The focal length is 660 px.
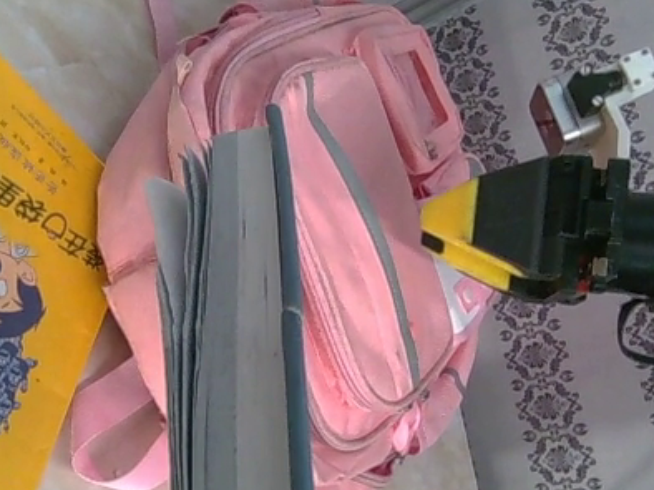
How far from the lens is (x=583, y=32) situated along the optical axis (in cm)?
81.3

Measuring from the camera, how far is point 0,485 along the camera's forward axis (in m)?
0.257

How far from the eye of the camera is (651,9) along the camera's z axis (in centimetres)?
77.9

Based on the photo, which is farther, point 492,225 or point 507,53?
point 507,53

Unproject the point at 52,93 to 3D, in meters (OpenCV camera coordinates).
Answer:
(-0.160, -0.088, 0.373)

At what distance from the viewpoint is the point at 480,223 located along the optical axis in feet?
1.141

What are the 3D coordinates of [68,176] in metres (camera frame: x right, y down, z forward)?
(-0.140, -0.037, 0.345)

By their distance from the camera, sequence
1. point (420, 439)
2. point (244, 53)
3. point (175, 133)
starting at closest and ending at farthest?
point (175, 133) → point (244, 53) → point (420, 439)

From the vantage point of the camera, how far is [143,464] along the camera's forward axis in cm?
31.5

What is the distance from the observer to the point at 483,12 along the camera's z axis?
0.885 meters

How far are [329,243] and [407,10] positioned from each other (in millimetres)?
633

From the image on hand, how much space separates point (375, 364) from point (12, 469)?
8.28 inches

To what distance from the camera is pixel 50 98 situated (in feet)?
1.214

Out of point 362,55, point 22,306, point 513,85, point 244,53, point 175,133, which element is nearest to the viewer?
point 22,306

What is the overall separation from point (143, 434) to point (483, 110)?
2.167ft

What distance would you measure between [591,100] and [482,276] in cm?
11.3

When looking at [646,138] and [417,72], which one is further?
[646,138]

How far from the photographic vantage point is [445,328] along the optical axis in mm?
470

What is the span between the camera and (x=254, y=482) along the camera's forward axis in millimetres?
60

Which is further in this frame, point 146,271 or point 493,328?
point 493,328

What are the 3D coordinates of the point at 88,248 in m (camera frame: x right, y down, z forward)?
(-0.129, 0.001, 0.342)

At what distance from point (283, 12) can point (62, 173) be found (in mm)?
202

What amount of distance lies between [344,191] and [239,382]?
0.329 metres
